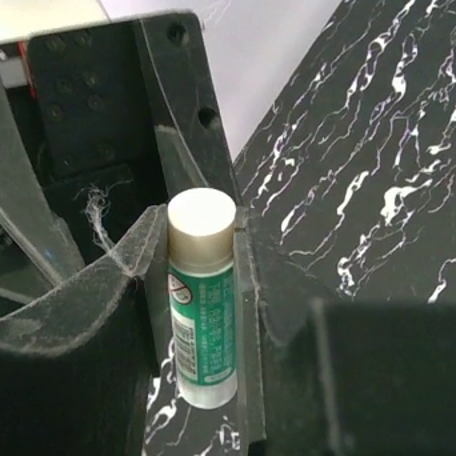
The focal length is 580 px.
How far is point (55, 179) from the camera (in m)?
0.20
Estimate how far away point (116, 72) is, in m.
0.21
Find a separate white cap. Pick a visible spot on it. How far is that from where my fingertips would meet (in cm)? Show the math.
Where the fingertips would meet: pixel (201, 221), depth ≈ 14.9 cm
Separate white cap: pixel (200, 207), depth ≈ 14.5 cm
Ahead = object depth − fingertip depth = 14.5 − 14.9 = -0.4 cm
Right of the fingertips ≈ 0.0 cm
Down from the fingertips ≈ -0.4 cm
Total distance = √(ahead² + right² + down²) = √((-0.4)² + 0.0² + (-0.4)²) = 0.6 cm
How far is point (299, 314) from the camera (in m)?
0.08
